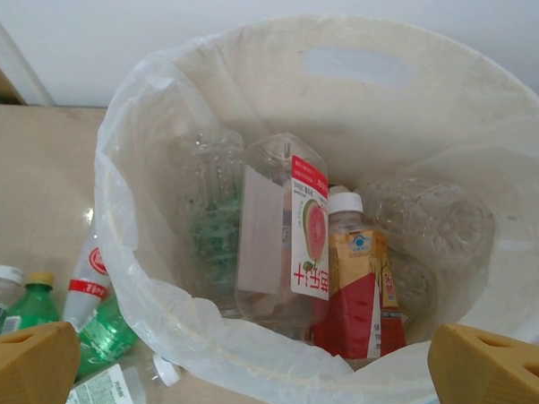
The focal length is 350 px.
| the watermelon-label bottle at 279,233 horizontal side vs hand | Right |
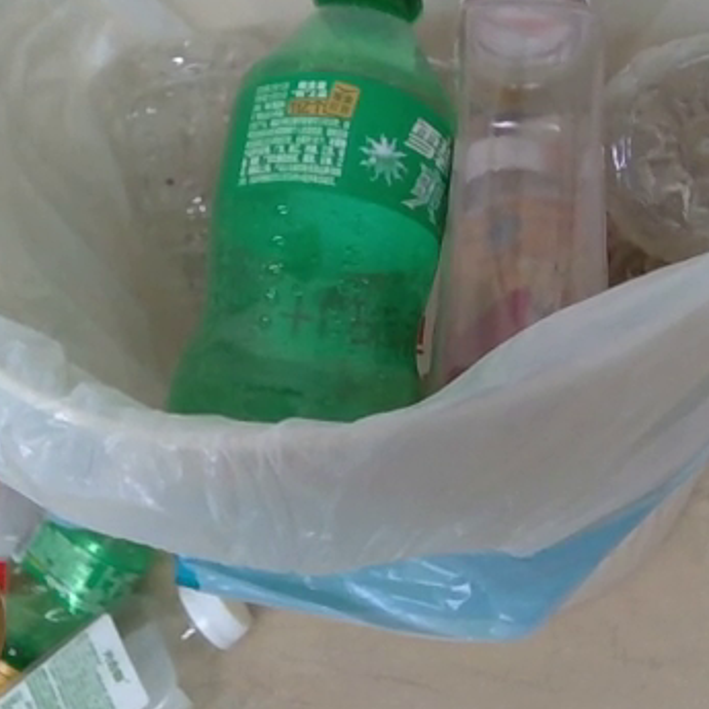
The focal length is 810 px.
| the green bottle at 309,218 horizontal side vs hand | Left |
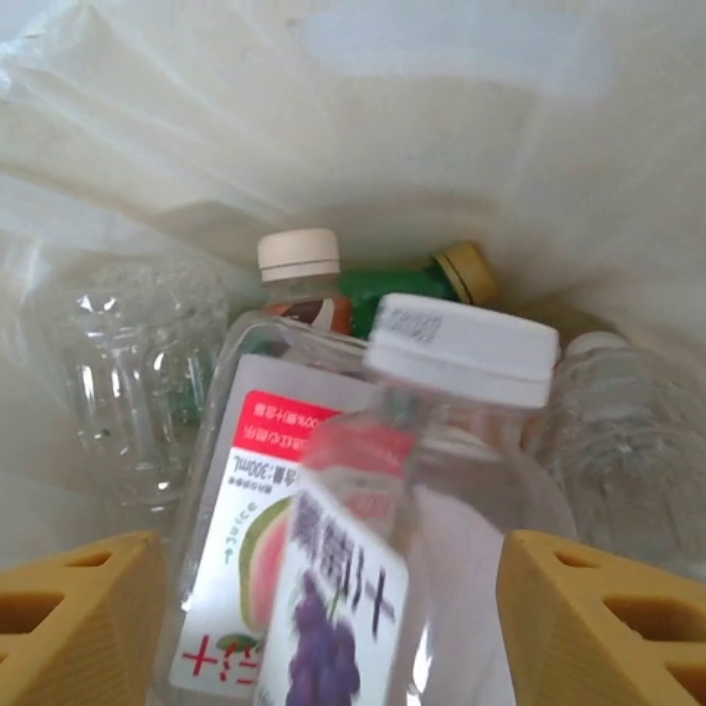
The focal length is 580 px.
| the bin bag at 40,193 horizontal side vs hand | Left |
